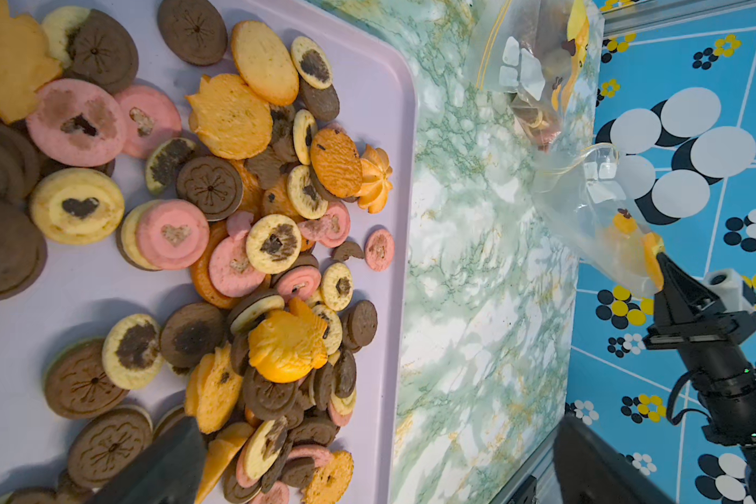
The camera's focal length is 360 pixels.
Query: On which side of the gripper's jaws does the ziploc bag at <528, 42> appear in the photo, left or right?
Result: right
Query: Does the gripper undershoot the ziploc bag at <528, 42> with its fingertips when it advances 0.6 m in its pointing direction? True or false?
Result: false
